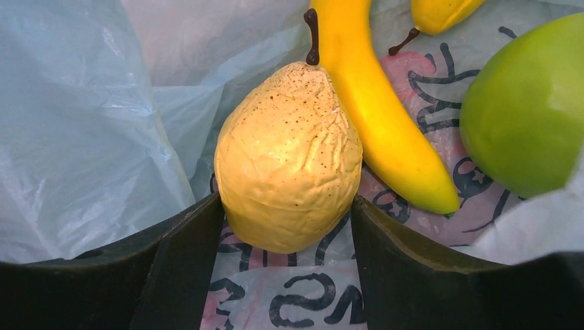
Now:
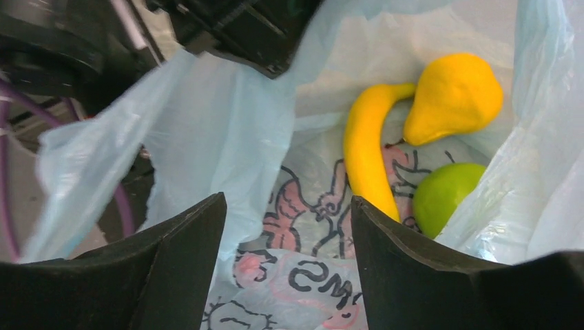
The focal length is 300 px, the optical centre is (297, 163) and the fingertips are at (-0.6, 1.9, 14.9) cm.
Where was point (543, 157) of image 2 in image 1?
out of view
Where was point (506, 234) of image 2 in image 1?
out of view
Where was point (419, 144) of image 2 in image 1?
[445, 28]
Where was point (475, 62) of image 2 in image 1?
out of view
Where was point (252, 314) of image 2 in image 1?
out of view
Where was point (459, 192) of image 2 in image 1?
[556, 78]
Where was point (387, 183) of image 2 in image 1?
[406, 116]
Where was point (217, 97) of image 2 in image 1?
out of view
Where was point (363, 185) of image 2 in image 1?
[361, 128]
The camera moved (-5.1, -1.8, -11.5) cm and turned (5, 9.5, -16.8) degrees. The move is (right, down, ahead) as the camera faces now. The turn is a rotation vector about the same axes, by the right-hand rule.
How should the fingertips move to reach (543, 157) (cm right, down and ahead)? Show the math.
In image 1: out of view, so can't triangulate
Estimated depth: about 14.7 cm
Right of the camera: about 12.3 cm
Down from the camera: about -0.3 cm
From the fingertips = (right, down, depth) - fingertips = (12.3, -0.3, 14.7) - (-0.6, 1.9, 14.9) = (12.9, -2.2, -0.2) cm
Would the fingertips close on that exact spot? no
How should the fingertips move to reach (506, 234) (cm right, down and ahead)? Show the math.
In image 1: out of view, so can't triangulate
Estimated depth: about 15.0 cm
Right of the camera: about 10.6 cm
Down from the camera: about 3.6 cm
From the fingertips = (right, down, depth) - fingertips = (10.6, 3.6, 15.0) - (-0.6, 1.9, 14.9) = (11.2, 1.7, 0.1) cm
Would the fingertips close on that exact spot? no
